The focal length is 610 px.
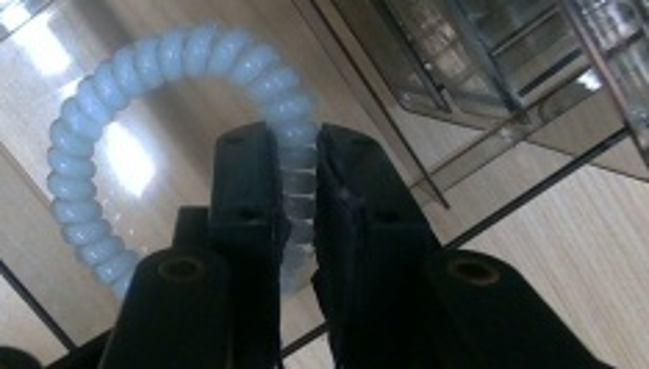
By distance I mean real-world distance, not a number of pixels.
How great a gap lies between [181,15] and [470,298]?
0.14 m

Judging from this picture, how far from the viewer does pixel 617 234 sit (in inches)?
9.00

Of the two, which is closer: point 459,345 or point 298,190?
point 459,345

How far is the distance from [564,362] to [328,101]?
13.9 centimetres

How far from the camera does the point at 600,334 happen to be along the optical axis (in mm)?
238

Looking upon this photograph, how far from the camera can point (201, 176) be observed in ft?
0.62

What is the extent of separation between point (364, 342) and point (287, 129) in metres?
0.04

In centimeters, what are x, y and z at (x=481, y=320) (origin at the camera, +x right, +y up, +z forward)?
(1.6, -1.4, 6.7)

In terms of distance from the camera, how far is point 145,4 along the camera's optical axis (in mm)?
171

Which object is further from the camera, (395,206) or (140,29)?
(140,29)

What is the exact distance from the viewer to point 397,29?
186 mm

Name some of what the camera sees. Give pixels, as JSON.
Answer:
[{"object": "pale blue spiral hair tie", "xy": [104, 131]}]

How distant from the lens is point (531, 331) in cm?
6.6

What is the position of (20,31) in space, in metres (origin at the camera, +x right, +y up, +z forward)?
(-0.089, 0.045, 0.164)

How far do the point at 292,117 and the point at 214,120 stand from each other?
0.304ft

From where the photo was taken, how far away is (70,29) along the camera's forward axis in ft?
0.55

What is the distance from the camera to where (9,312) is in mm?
184

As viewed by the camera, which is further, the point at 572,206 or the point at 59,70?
the point at 572,206
